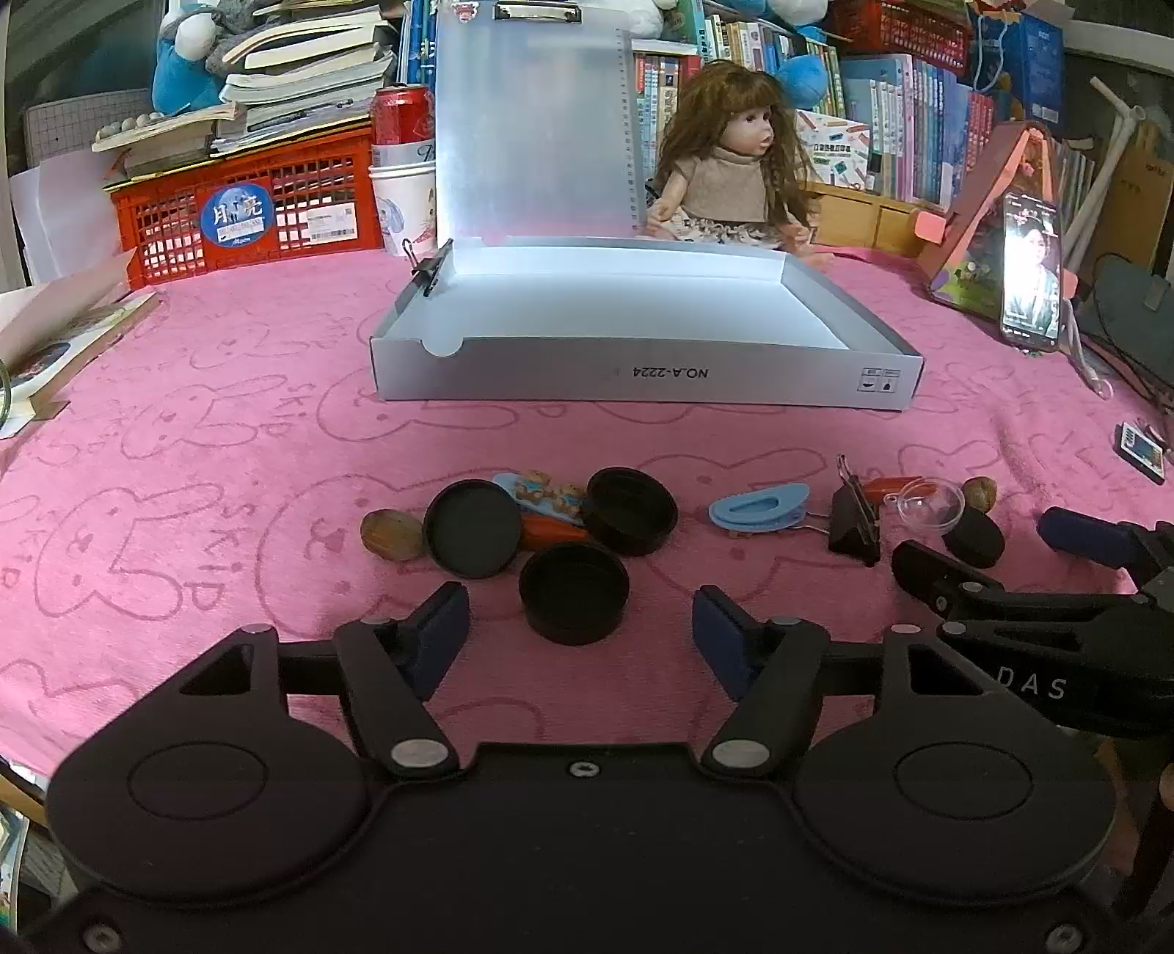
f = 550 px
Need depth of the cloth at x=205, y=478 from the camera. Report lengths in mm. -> 212
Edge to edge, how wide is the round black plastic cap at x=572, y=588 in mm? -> 34
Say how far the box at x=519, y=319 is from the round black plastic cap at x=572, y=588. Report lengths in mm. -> 233
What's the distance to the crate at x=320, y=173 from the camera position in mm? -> 505
